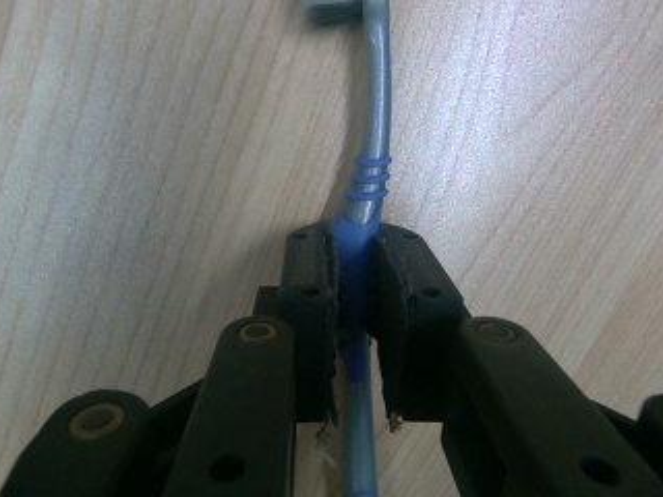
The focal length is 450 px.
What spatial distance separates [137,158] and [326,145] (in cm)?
4.2

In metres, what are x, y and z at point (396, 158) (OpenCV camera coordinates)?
(0.014, -0.020, 0.101)

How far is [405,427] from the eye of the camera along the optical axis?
112mm

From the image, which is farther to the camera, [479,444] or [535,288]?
[535,288]

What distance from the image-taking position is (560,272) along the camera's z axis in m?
0.111

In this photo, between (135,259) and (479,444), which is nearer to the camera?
(479,444)

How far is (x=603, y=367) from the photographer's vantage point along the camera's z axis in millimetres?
119

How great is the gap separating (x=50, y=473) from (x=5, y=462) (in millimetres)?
87

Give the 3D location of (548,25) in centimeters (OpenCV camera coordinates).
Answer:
(4.6, -4.8, 9.8)

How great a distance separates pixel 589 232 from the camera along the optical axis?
110 millimetres

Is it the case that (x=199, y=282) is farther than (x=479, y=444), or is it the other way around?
(x=199, y=282)

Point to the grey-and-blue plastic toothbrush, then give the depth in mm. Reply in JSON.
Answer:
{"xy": [373, 133], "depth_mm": 91}

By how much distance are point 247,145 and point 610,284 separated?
0.094 metres

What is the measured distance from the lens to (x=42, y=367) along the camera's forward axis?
10.5cm

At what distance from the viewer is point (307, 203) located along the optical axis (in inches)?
3.98

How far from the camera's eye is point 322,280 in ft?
0.249

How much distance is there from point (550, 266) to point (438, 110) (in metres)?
0.047

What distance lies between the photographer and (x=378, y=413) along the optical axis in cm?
9.9
